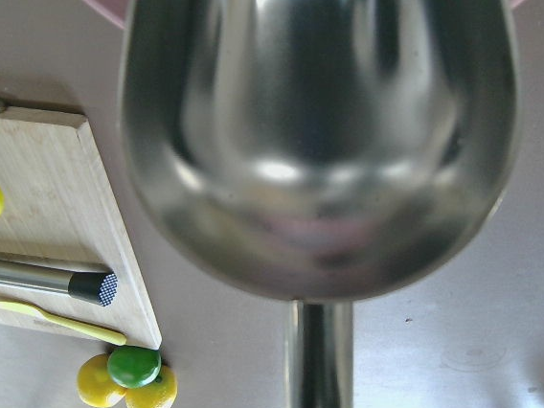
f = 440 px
| viewer distance to the point at [357, 352] | 498 mm. |
| viewer distance to the point at [219, 315] | 488 mm. |
| viewer distance to the point at [470, 98] | 181 mm. |
| viewer distance to the point at [536, 123] | 264 mm. |
